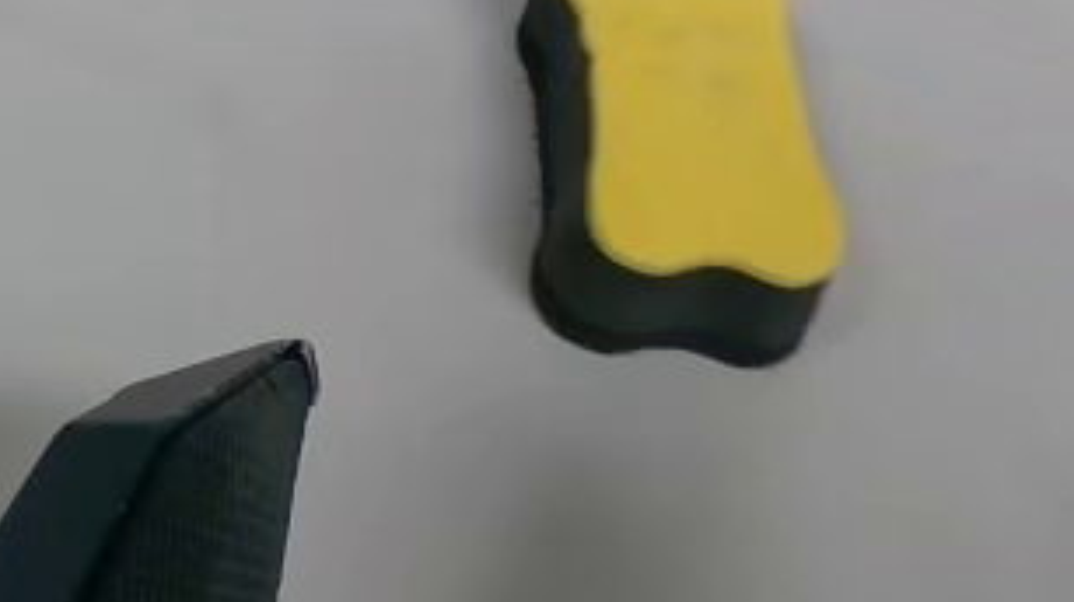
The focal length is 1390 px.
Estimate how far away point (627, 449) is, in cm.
15.7
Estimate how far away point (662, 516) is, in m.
0.152
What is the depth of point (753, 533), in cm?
15.3
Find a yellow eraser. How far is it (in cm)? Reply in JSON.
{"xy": [690, 229], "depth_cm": 15.8}
